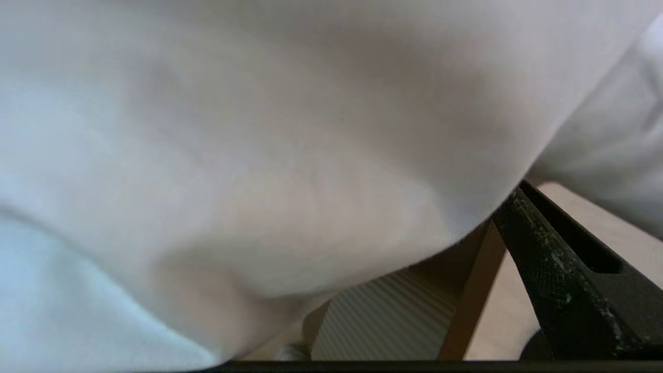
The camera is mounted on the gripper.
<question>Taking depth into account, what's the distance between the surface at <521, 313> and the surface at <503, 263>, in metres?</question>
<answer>0.033 metres</answer>
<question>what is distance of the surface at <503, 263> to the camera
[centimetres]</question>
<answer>18.0 centimetres</answer>
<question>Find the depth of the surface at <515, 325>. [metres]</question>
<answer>0.186 metres</answer>
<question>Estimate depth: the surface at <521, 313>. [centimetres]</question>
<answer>18.7 centimetres</answer>
